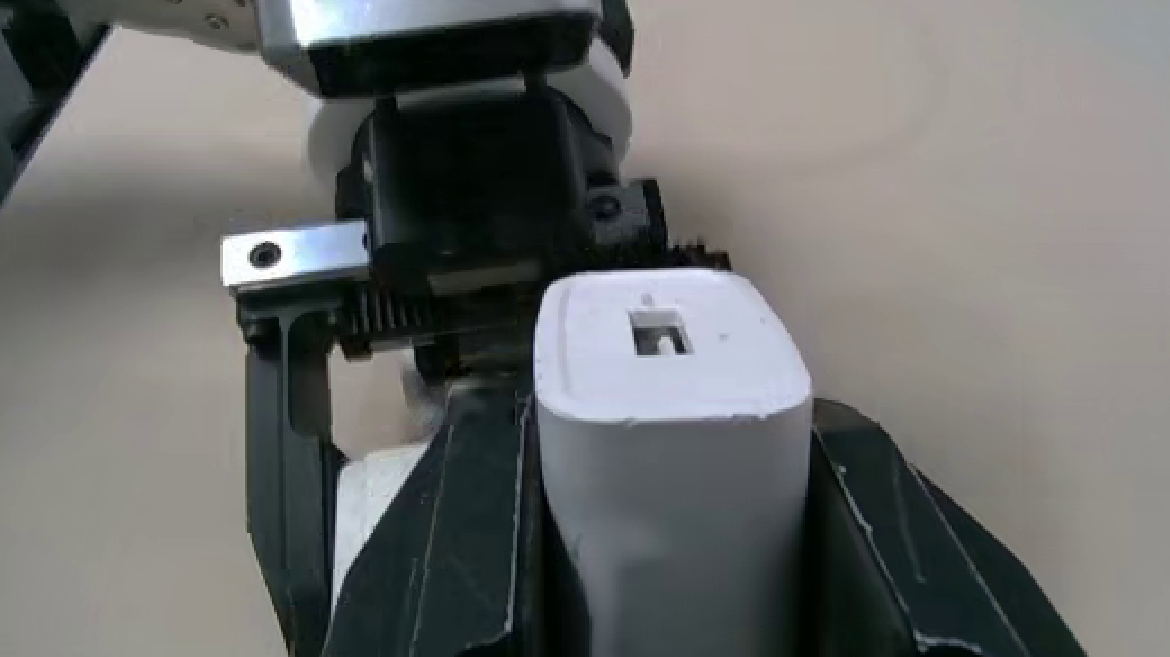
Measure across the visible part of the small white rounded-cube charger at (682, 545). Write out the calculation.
True span ≈ 1.8 cm
Endpoints: (565, 545), (797, 545)
Span in the image = 797 - 565 = 232 px
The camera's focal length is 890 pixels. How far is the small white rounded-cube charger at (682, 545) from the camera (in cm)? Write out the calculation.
Distance = focal length * true span / span in the image = 890 * 1.8 / 232 = 6.9 cm
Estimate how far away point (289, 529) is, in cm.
13.1
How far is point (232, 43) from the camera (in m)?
0.225
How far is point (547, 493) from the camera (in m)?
0.070
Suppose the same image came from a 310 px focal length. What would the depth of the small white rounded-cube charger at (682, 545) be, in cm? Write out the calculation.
Distance = focal length * true span / span in the image = 310 * 1.8 / 232 = 2.4 cm
